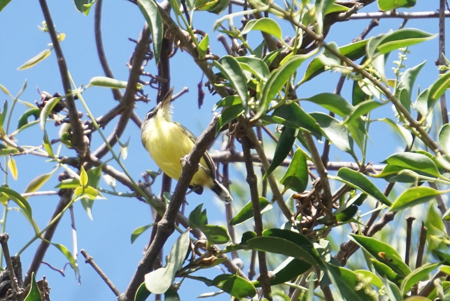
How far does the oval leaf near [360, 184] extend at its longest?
Approximately 4.5 cm.
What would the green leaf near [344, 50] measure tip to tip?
Approximately 6.1 cm.
